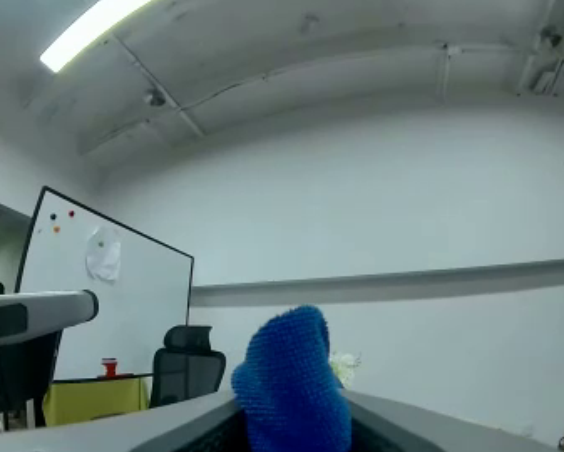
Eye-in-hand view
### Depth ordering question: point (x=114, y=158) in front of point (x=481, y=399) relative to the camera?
no

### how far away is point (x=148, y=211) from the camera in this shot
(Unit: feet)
8.1 feet

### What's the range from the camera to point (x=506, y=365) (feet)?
3.6 feet

